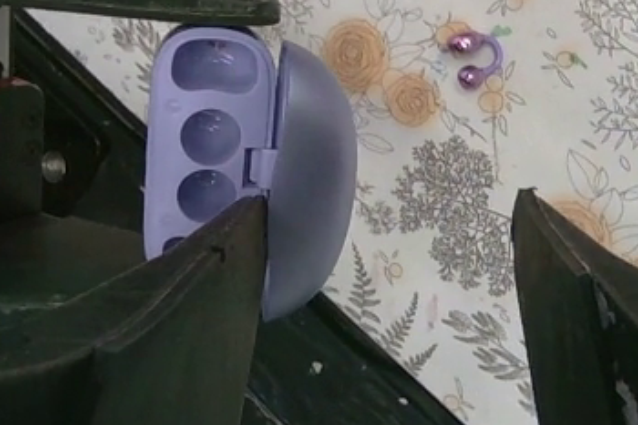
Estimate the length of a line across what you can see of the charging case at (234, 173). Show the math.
Physical size ≈ 4.7 cm
Edges: (147, 169), (355, 179)
Size in pixels = √((355 − 147)² + (179 − 169)²) = 208 px
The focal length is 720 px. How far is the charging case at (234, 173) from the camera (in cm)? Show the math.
Distance from the camera = focal length × physical size ÷ size in pixels = 720 × 4.7 ÷ 208 = 16.3 cm
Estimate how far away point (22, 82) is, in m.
0.203
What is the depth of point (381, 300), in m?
0.382
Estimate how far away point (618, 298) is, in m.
0.090
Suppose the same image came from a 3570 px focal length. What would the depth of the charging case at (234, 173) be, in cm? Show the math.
Distance from the camera = focal length × physical size ÷ size in pixels = 3570 × 4.7 ÷ 208 = 80.7 cm
